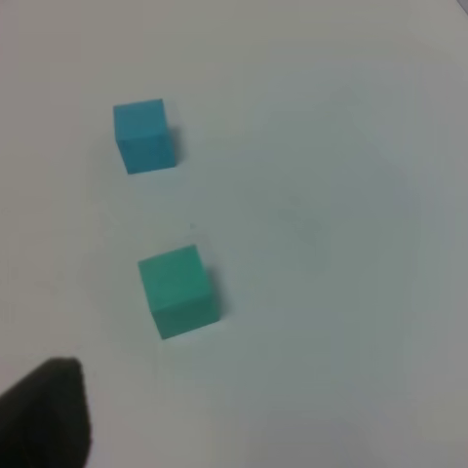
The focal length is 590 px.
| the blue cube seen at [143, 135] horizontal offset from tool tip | left by 84 mm |
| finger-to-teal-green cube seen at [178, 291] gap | 235 mm |
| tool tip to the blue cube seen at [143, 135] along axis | 330 mm |
